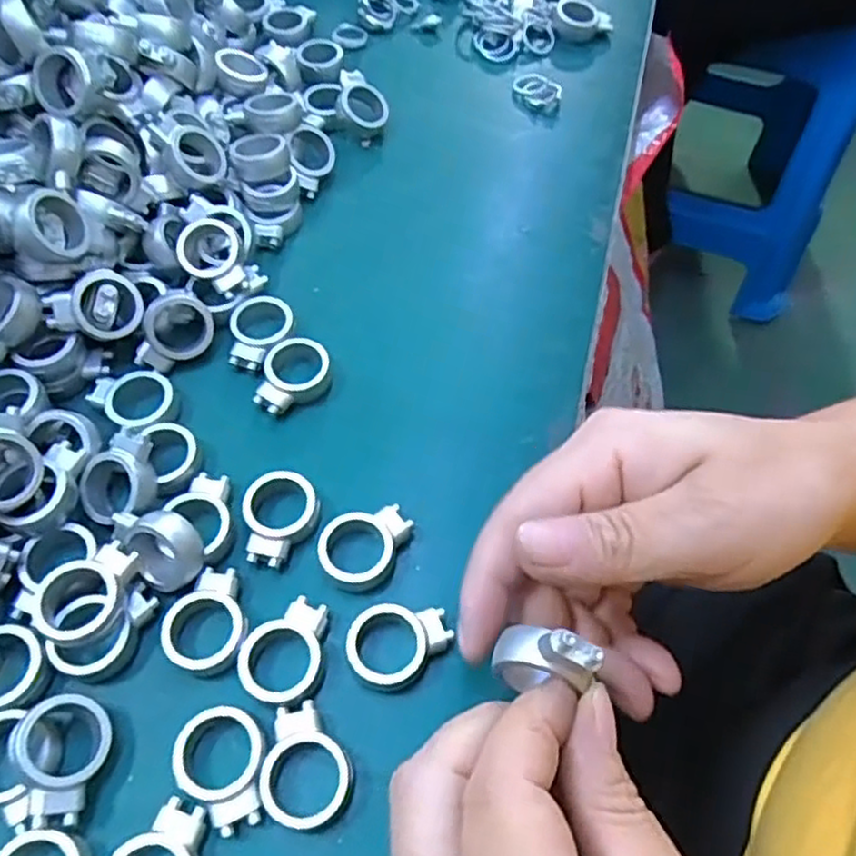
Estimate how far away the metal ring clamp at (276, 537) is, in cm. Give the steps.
Endpoints: (279, 470), (279, 568)
True size ≈ 3.5 cm
Size in the image = 568 - 470 = 98 px
Focal length ≈ 710 px
Distance = focal length * true size / size in the image = 710 * 3.5 / 98 = 25.4 cm
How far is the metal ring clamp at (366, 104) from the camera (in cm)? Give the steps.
Endpoints: (340, 74), (385, 127)
True size ≈ 3.6 cm
Size in the image = sqrt((385 - 340)^2 + (127 - 74)^2) = 70 px
Distance = focal length * true size / size in the image = 710 * 3.6 / 70 = 36.5 cm
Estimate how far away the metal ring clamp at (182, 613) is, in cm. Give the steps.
Endpoints: (208, 568), (207, 676)
True size ≈ 3.5 cm
Size in the image = sqrt((208 - 207)^2 + (676 - 568)^2) = 108 px
Distance = focal length * true size / size in the image = 710 * 3.5 / 108 = 23.0 cm
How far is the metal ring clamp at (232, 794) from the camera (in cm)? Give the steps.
Endpoints: (222, 705), (222, 838)
True size ≈ 3.9 cm
Size in the image = 838 - 705 = 133 px
Distance = focal length * true size / size in the image = 710 * 3.9 / 133 = 20.8 cm
